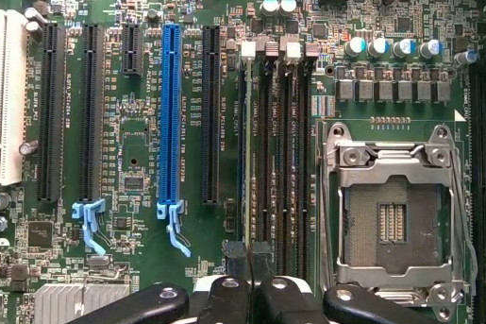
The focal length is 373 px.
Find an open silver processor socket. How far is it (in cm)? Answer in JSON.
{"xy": [396, 213], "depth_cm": 19.4}
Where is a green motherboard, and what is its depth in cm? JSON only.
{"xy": [131, 125], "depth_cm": 19.6}
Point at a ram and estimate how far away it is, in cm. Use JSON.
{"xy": [241, 153], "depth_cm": 19.5}
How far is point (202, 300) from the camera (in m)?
0.09
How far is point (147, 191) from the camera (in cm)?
19.4
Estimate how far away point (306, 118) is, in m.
0.20
